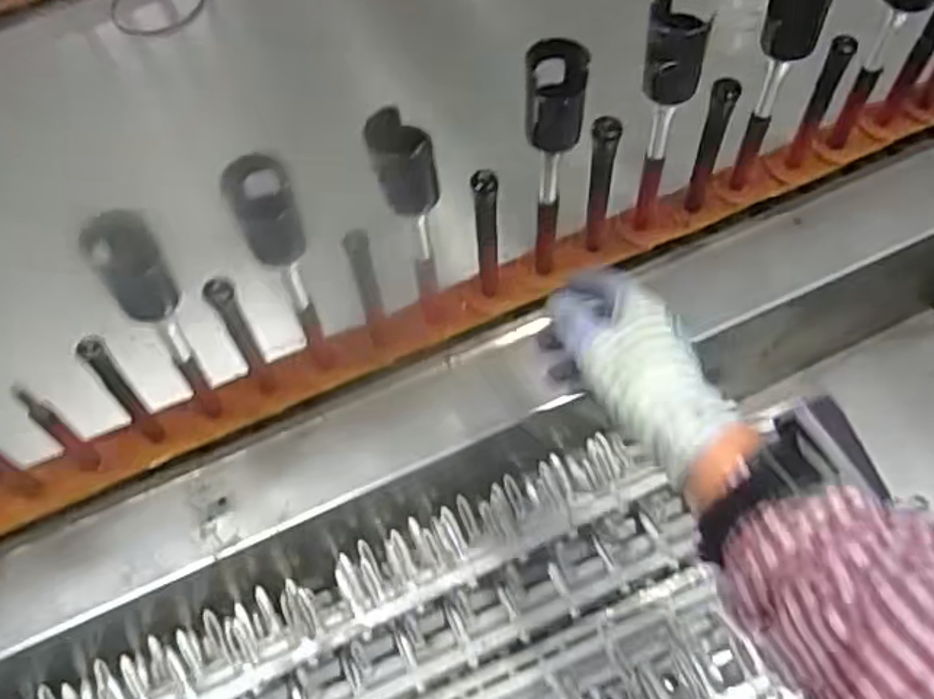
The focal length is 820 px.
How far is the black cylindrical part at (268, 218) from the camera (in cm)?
53.5
